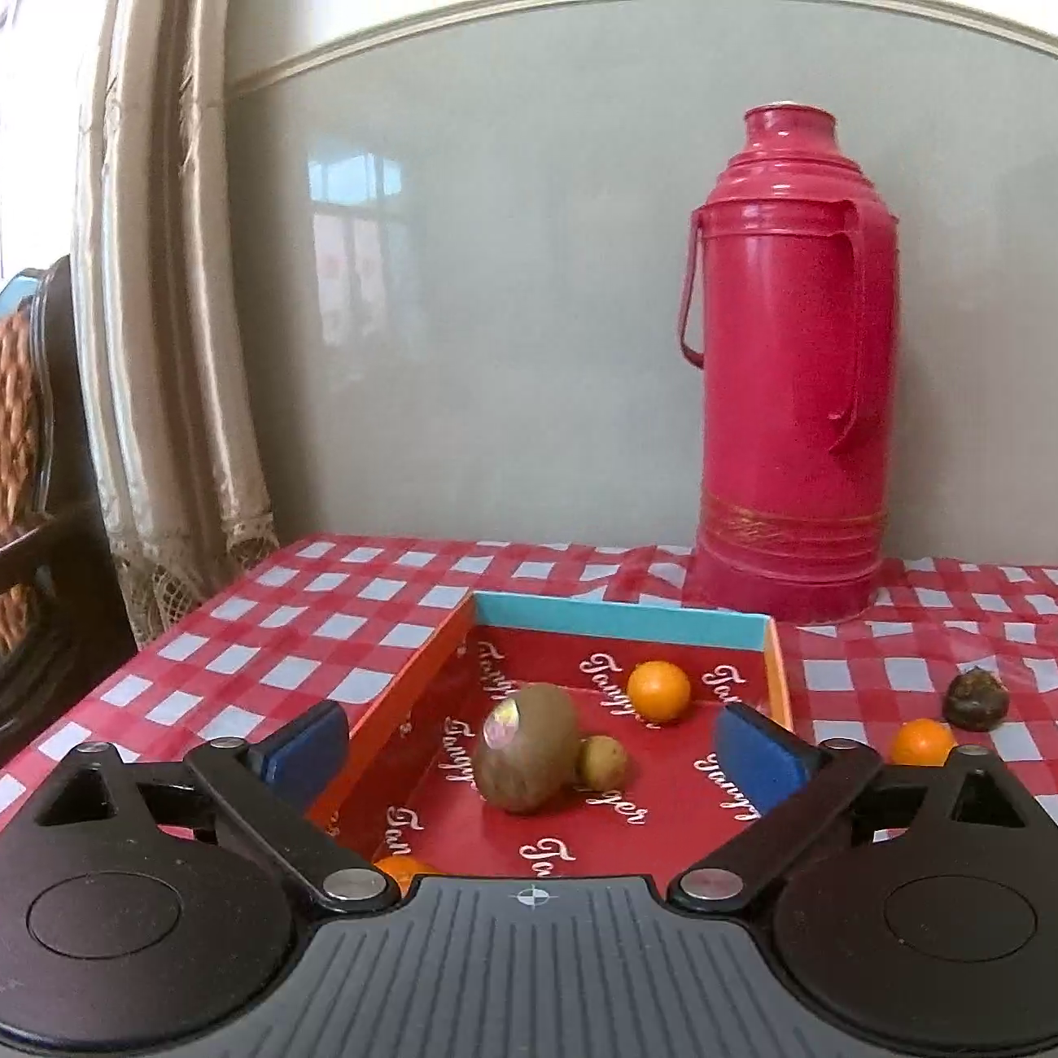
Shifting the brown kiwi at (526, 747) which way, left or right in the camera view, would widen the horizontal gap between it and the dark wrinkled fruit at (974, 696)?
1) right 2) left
2

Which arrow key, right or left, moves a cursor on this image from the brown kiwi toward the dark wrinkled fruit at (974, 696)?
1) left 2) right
2

